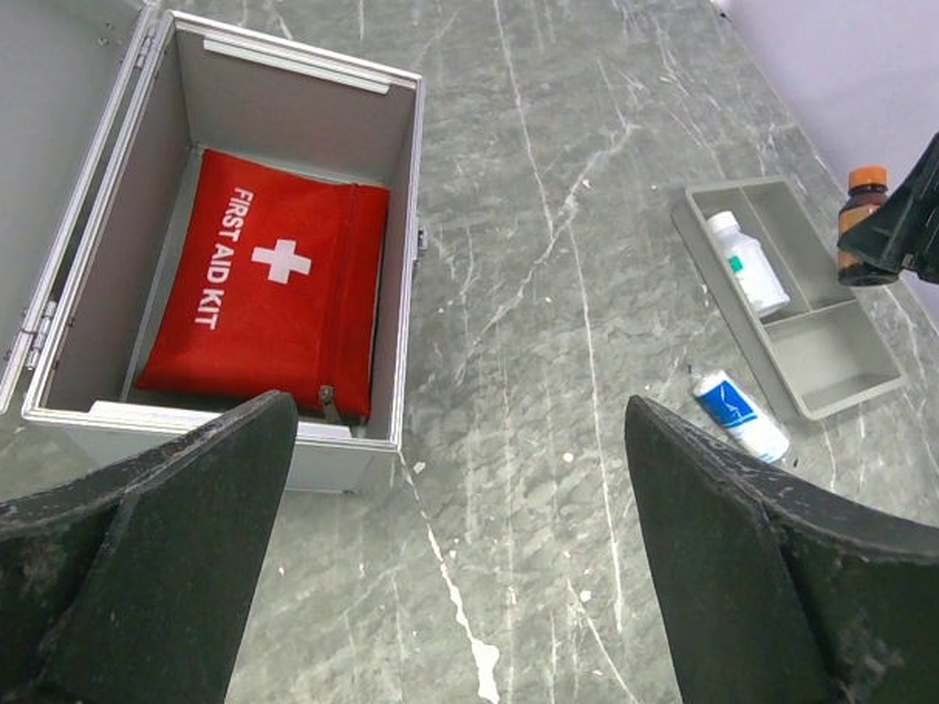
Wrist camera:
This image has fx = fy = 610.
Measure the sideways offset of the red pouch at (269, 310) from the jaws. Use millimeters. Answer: 135 millimeters left, approximately.
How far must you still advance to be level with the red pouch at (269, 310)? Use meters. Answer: The red pouch at (269, 310): 0.171 meters.
